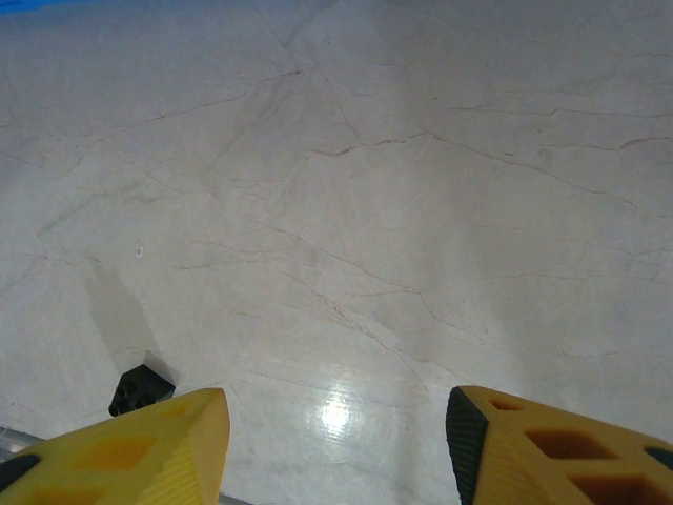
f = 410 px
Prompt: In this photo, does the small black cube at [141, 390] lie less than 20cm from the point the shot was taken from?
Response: No

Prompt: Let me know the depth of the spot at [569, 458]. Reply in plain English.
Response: It's 7.1cm away.

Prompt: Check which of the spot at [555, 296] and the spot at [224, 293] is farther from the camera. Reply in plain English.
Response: The spot at [224, 293], I'd say.

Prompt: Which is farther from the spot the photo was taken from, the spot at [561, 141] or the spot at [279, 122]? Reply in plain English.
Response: The spot at [279, 122] is farther.

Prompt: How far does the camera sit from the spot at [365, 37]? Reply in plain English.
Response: Roughly 22.3cm.

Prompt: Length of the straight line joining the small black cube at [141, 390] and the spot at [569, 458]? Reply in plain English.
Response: Best guess: 27.0cm.

